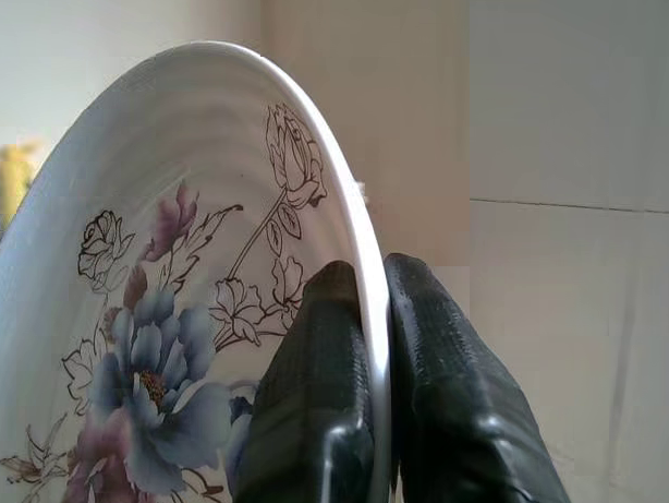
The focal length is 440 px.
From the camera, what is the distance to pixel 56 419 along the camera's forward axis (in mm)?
169

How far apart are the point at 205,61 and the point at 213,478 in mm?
120

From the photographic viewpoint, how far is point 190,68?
13.6cm

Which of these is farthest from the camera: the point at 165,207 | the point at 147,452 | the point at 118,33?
the point at 118,33

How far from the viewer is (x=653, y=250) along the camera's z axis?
0.361 meters

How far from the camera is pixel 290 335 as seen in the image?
0.067 m

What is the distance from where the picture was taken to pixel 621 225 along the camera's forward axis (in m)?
0.380

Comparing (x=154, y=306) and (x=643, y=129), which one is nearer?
(x=154, y=306)

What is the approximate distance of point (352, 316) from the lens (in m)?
0.068

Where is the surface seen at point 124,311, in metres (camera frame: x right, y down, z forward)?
(-0.079, 0.022, 0.164)

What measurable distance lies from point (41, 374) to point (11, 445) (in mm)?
27

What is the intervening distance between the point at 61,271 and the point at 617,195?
41.7 centimetres

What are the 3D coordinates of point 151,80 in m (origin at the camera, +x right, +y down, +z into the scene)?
(-0.062, -0.058, 0.147)

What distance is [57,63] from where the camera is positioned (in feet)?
2.679

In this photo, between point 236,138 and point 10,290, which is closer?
point 236,138

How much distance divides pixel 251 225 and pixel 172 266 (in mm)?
39

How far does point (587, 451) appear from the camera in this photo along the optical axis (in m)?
0.418

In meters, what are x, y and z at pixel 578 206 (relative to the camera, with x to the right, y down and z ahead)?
(0.229, -0.042, 0.413)

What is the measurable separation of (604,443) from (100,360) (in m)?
0.433

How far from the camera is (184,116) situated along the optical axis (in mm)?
150

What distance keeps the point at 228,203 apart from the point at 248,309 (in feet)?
0.125

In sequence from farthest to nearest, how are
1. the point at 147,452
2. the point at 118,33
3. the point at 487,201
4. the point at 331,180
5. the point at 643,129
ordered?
the point at 118,33
the point at 487,201
the point at 643,129
the point at 147,452
the point at 331,180

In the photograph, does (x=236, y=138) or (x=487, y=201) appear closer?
(x=236, y=138)
